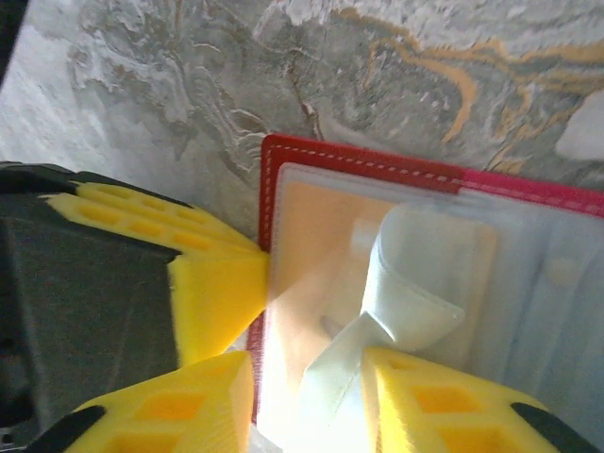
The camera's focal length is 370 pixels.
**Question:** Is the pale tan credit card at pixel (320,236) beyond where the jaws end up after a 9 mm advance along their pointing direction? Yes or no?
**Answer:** yes

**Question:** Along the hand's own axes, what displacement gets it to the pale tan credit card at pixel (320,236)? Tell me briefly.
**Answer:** Go 4 mm right, 26 mm up and 21 mm forward.

